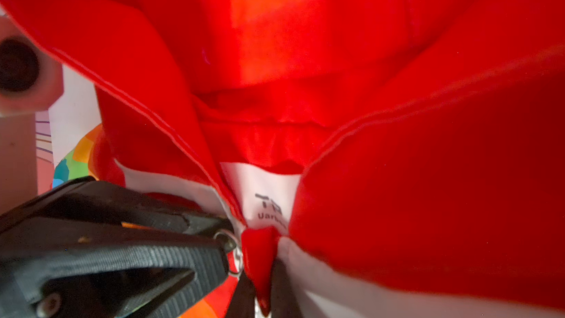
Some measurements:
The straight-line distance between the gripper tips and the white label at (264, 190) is 3.2 cm.
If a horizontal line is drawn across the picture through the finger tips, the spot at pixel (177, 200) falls above it.
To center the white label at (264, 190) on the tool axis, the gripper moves 0.2 cm left and 2.9 cm up.
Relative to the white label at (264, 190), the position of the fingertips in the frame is lower.
